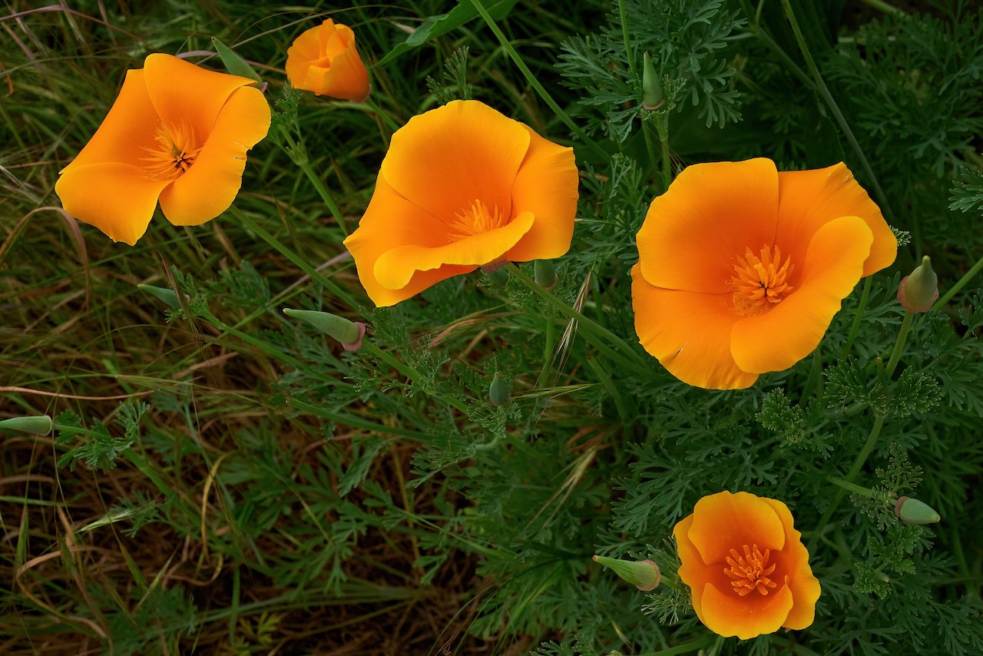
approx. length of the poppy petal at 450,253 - 3.6 centimetres.
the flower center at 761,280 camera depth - 32.8 centimetres.
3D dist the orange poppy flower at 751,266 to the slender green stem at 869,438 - 5.0 centimetres.
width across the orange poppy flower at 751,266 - 6.2 centimetres.
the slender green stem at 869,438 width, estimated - 0.2 centimetres.
